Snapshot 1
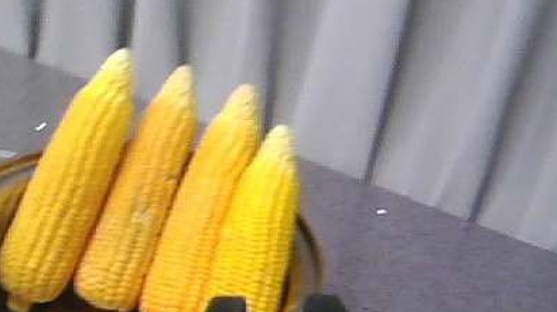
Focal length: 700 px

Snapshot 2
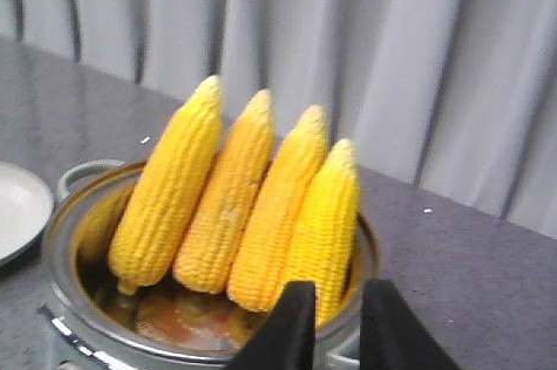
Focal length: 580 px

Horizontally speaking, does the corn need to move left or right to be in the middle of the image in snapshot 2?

Right

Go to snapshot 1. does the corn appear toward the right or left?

Left

